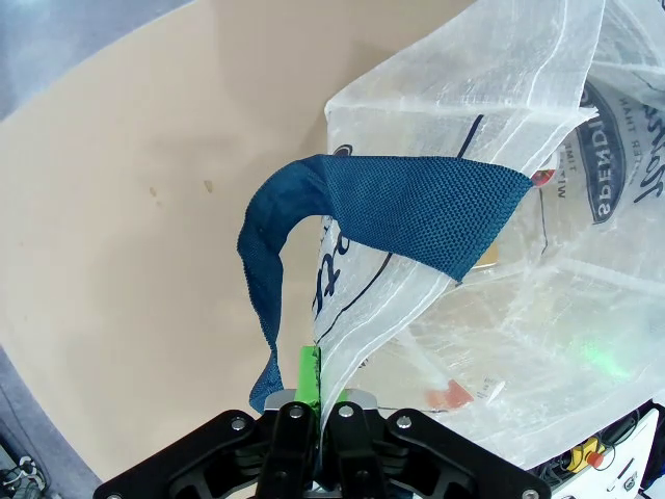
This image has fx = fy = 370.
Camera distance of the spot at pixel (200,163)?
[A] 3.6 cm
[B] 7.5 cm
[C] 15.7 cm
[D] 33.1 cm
[D] 33.1 cm
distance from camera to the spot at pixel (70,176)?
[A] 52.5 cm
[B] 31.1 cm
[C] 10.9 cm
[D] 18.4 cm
[B] 31.1 cm
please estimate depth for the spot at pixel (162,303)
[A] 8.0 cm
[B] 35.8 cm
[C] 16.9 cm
[B] 35.8 cm
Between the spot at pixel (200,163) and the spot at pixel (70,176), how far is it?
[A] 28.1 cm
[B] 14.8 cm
[B] 14.8 cm
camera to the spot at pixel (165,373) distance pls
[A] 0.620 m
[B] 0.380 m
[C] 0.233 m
[B] 0.380 m
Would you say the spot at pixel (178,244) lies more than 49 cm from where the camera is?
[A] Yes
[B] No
[B] No
